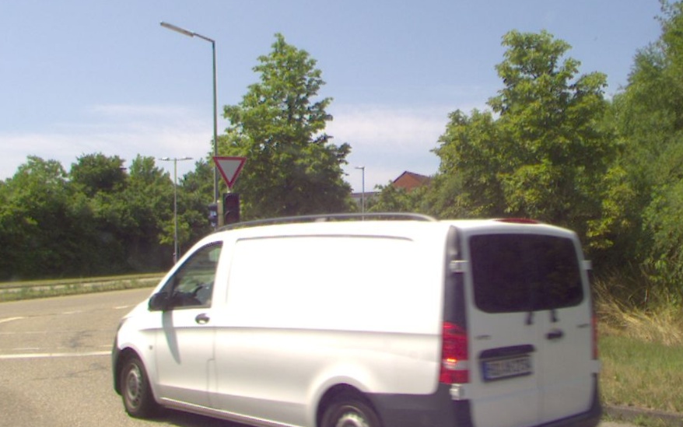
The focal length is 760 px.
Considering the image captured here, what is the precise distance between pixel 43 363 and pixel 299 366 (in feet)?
26.8

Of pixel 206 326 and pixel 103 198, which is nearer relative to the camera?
pixel 206 326

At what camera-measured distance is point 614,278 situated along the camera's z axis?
18.6ft

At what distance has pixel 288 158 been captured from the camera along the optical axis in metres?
26.2

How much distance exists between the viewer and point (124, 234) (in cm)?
8007

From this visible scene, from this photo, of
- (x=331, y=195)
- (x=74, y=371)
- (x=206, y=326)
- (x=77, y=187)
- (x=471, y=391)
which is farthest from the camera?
(x=77, y=187)

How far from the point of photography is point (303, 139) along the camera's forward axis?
28.7 meters

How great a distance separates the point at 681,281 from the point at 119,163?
227 feet

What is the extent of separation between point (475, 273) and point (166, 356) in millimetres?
3597

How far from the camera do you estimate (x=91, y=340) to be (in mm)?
16433

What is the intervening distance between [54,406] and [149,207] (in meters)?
69.5

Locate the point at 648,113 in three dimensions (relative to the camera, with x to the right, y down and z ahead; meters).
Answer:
(9.81, -3.04, 24.42)

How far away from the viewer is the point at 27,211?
66.3m

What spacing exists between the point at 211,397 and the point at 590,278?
3297mm

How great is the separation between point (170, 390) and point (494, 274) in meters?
3.71

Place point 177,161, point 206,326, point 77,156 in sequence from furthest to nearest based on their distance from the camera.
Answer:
point 77,156 → point 177,161 → point 206,326

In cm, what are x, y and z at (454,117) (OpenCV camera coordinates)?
(452, -364, 3056)

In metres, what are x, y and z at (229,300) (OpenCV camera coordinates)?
(-0.93, 0.70, 6.38)

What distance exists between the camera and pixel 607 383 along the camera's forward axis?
5.40m

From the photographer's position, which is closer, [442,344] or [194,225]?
[442,344]

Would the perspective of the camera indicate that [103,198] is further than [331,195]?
Yes

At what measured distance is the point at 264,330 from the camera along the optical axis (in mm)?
5987

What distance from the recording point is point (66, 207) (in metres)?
68.4
